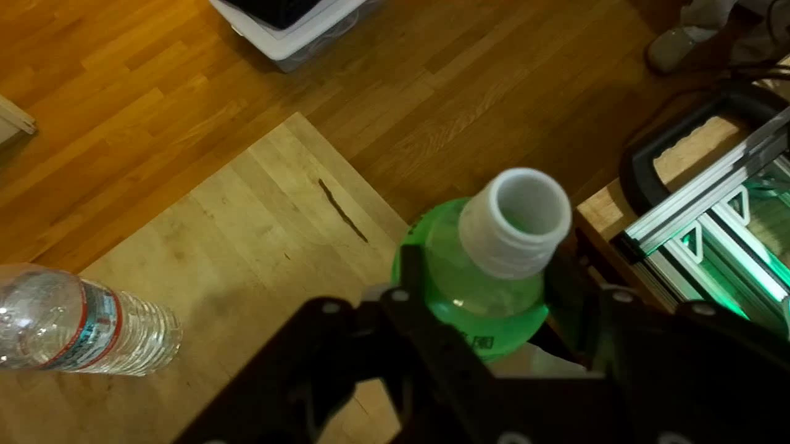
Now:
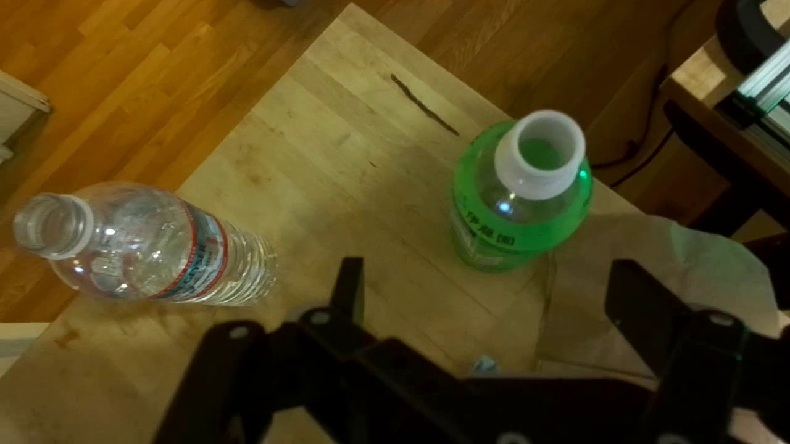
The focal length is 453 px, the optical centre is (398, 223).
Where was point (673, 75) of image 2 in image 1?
[579, 207]
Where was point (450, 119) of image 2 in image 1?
[363, 227]
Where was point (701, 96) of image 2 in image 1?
[600, 229]
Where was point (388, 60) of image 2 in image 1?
[319, 166]
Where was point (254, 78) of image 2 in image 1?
[238, 132]
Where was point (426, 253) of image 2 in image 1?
hidden
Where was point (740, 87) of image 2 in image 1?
[628, 229]
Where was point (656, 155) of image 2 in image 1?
hidden
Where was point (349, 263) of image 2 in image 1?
on the gripper
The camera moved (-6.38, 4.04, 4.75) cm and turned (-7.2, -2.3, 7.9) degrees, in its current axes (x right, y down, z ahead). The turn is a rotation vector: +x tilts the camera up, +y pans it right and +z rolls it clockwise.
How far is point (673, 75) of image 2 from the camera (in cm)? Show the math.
Match in image 1: (579, 207)
Lens distortion: small
With the camera's turn undone = (579, 207) rotated by (7.2, 2.3, -7.9) degrees = (595, 122)
Parallax in x = 595 − 673 = -78 px
Pixels from centre = 595 − 398 = 197 px
Depth = (focal length × move right − pixels from centre × move ahead) ÷ parallax = (453 × (-6.38) − 197 × 4.75) ÷ (-78) = (-2890.14 − 935.75) ÷ (-78) = -3825.89 ÷ (-78) = 49.0 cm
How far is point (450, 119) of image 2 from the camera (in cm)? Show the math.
Match in image 1: (363, 227)
Lens distortion: small
With the camera's turn undone = (363, 227) rotated by (7.2, 2.3, -7.9) degrees = (378, 174)
Parallax in x = 378 − 450 = -72 px
Pixels from centre = 378 − 398 = -20 px
Depth = (focal length × move right − pixels from centre × move ahead) ÷ parallax = (453 × (-6.38) − (-20) × 4.75) ÷ (-72) = (-2890.14 − (-95)) ÷ (-72) = -2795.14 ÷ (-72) = 38.8 cm
